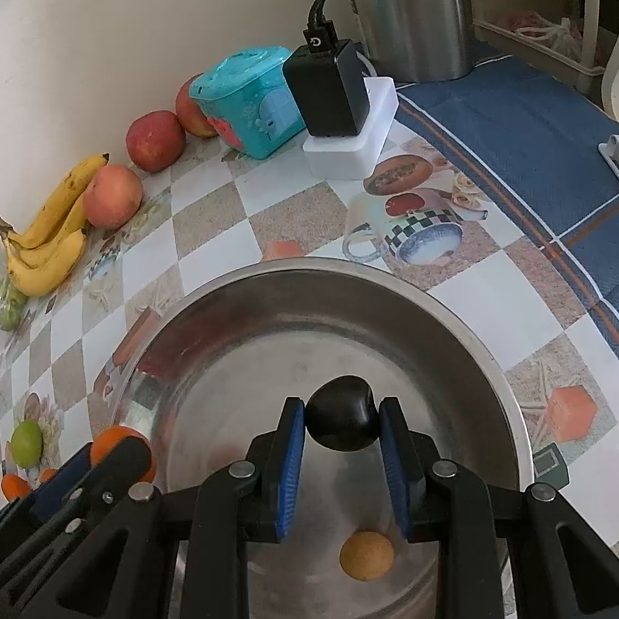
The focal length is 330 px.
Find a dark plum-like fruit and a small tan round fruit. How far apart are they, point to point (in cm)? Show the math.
Dark plum-like fruit: at (342, 421), depth ~ 11.1 cm
Small tan round fruit: at (367, 555), depth ~ 12.0 cm
Difference in the image plane ~ 7.0 cm
Depth difference = 12.0 - 11.1 = 0.9 cm
Straight-line distance = sqrt(difference in the image plane**2 + depth difference**2) = sqrt(7.0**2 + 0.9**2) = 7.1 cm
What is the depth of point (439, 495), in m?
0.071
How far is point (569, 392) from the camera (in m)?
0.140
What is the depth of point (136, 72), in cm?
26.7
